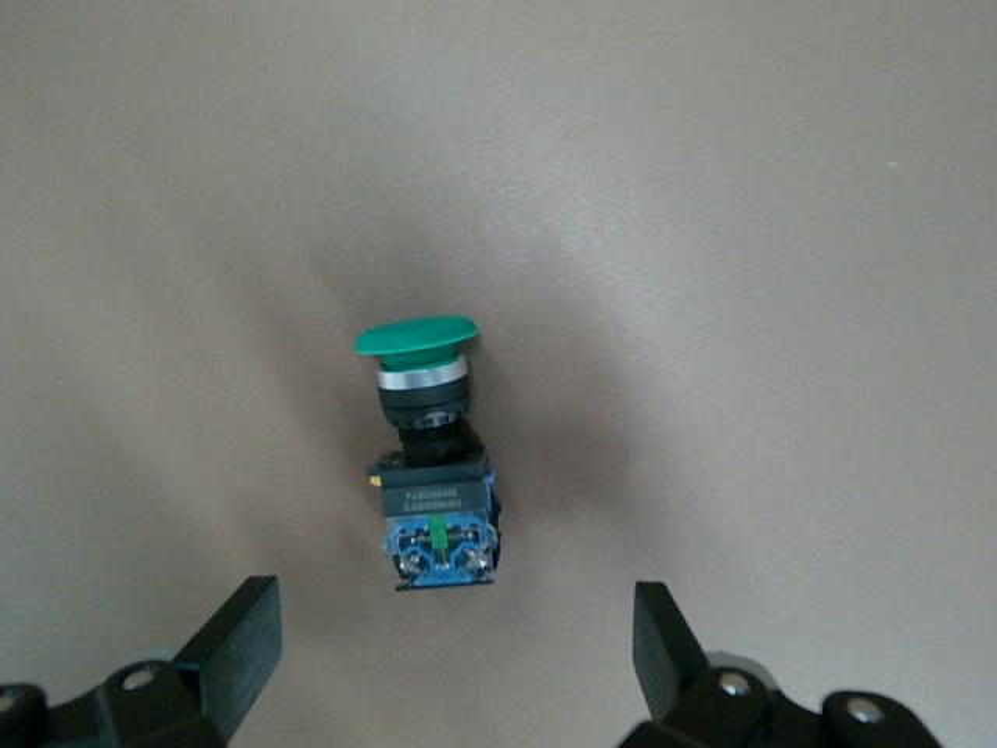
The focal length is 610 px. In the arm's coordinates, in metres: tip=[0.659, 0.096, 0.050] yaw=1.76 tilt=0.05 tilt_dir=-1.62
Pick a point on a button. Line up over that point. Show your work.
Button: pixel (429, 468)
Going straight down, the gripper lands at: (471, 557)
Gap right in the image ≈ -0.012 m
Gap up in the image ≈ 0.029 m
Image right, in the arm's axes = (cos(yaw), sin(yaw)) = (cos(1.76), sin(1.76)) = (-0.188, 0.982)
Image up, in the arm's axes = (-sin(yaw), cos(yaw)) = (-0.982, -0.188)
Move = gap right × image right + gap up × image up = -0.012 × (-0.188, 0.982) + 0.029 × (-0.982, -0.188) = (-0.026, -0.017) m
Target = tip + move = (0.659, 0.096) + (-0.026, -0.017) = (0.633, 0.079) m
Distance to move = √((-0.026)² + (-0.017)²) = 0.031 m
Lined up before moving (within 0.02 m)? 0.031 ≥ 0.02, so no
